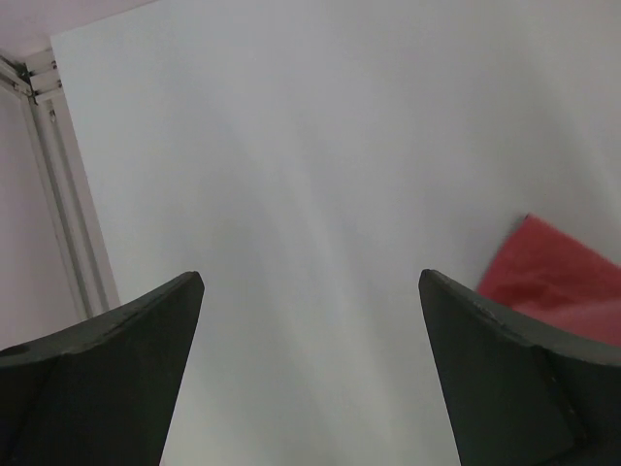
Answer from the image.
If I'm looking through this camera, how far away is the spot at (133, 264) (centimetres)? 45 cm
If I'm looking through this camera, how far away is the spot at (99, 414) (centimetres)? 8 cm
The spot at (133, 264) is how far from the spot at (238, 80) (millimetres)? 259 mm
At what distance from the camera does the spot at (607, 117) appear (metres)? 0.45 m
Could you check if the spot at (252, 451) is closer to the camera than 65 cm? yep
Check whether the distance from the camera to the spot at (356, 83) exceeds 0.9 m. nope
